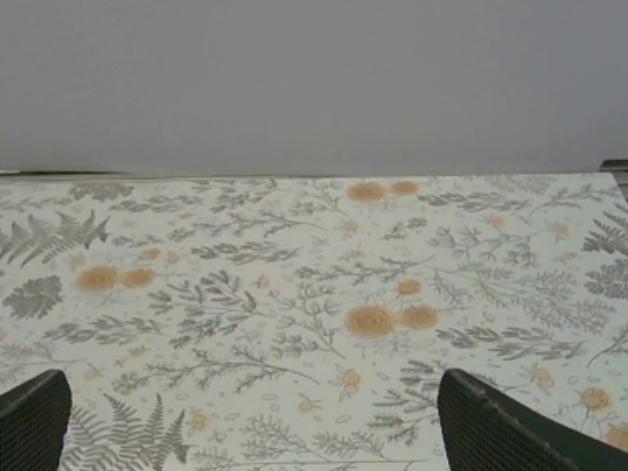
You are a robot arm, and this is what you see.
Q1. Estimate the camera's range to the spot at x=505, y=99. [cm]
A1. Around 70.2 centimetres.

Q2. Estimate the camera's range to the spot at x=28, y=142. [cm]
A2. Around 78.7 centimetres.

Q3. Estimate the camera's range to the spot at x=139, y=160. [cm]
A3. Around 78.5 centimetres.

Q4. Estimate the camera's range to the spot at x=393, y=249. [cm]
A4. Around 61.3 centimetres.

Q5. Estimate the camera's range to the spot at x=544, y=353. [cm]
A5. Around 49.7 centimetres.

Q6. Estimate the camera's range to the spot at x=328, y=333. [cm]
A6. Around 52.4 centimetres.

